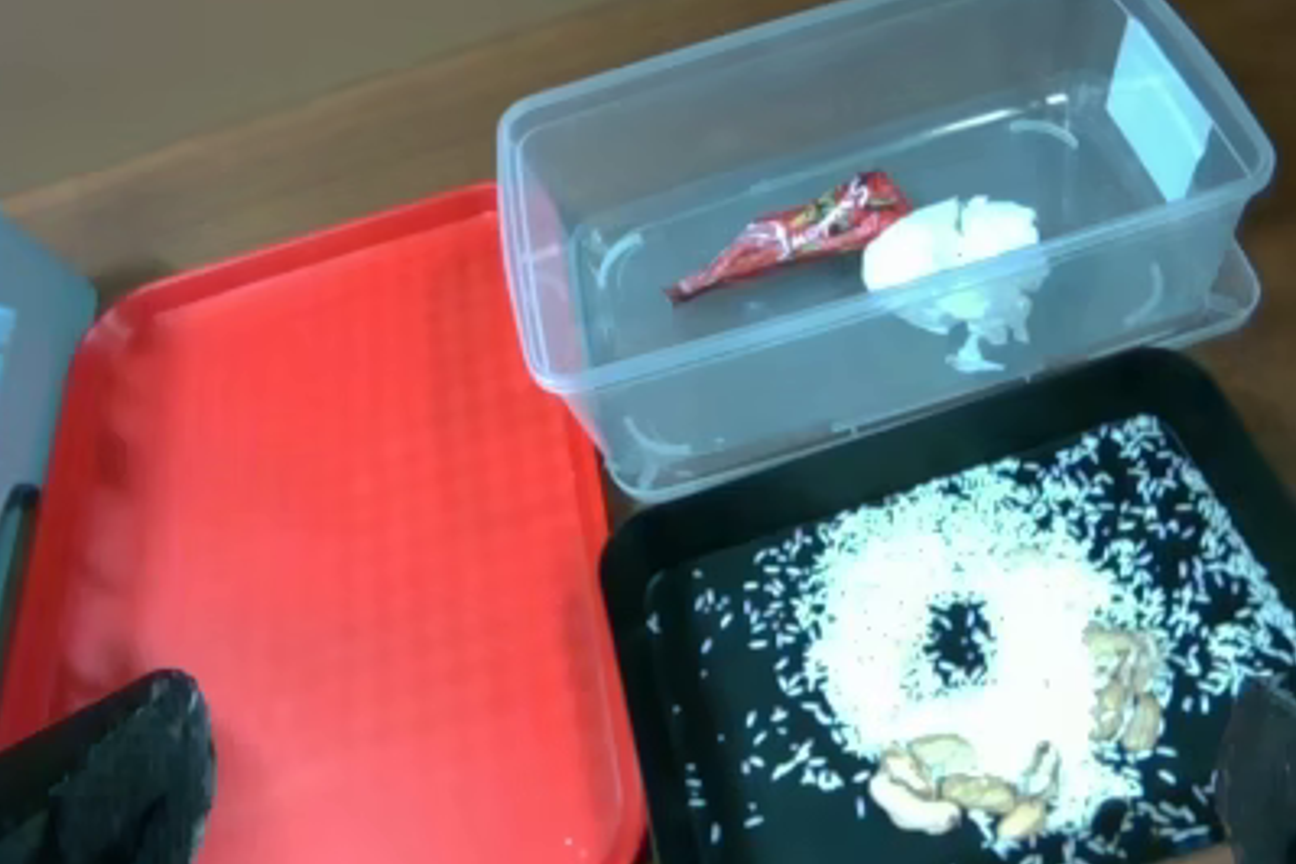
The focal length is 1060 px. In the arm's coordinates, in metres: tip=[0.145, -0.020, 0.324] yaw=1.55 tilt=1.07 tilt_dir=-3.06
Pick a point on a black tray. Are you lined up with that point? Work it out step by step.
Black tray: pixel (842, 855)
Going straight down, the gripper lands: below the picture
Gap right in the picture ≈ -0.013 m
Gap up in the picture ≈ 0.049 m
Picture right, in the arm's axes = (cos(yaw), sin(yaw)) = (cos(1.55), sin(1.55)) = (0.021, 1.000)
Picture up, in the arm's axes = (-sin(yaw), cos(yaw)) = (-1.000, 0.021)
Move = gap right × picture right + gap up × picture up = -0.013 × (0.021, 1.000) + 0.049 × (-1.000, 0.021) = (-0.049, -0.012) m
New position = tip + move = (0.145, -0.020) + (-0.049, -0.012) = (0.096, -0.032) m
Length of the move = √((-0.049)² + (-0.012)²) = 0.050 m
Lined up (within 0.02 m)? 0.050 ≥ 0.02, so no
